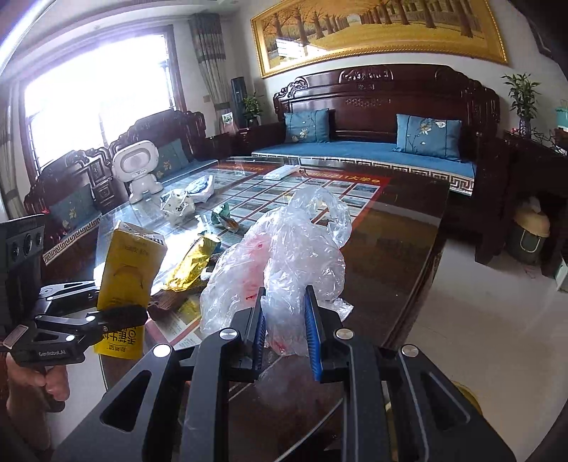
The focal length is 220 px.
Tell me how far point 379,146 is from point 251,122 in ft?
4.857

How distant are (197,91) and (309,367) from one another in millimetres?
2818

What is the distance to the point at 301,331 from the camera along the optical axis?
3.99 inches

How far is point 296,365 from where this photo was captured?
207mm

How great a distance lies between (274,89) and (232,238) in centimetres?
227.0

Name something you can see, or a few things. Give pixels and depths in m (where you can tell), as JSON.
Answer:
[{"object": "carton", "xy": [128, 267], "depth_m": 0.131}, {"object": "white robot toy", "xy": [138, 170], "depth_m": 0.906}, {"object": "crumpled clear plastic bag", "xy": [284, 248]}, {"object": "glass-topped table", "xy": [408, 231]}]

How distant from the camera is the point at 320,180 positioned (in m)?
0.691

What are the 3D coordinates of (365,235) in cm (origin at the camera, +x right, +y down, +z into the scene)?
(15.5, -0.5, 39.0)

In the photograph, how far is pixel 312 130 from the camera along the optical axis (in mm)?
1782

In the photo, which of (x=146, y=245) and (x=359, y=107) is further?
(x=359, y=107)

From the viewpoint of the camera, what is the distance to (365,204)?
0.493 meters

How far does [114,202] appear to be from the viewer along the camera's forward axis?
1298 millimetres

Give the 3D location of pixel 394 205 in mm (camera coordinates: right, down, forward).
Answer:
(268, -80, 470)

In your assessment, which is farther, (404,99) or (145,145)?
(404,99)

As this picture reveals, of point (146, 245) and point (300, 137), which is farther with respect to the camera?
point (300, 137)

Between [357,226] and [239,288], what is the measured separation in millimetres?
335

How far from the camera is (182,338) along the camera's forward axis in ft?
0.833

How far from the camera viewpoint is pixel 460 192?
789 mm
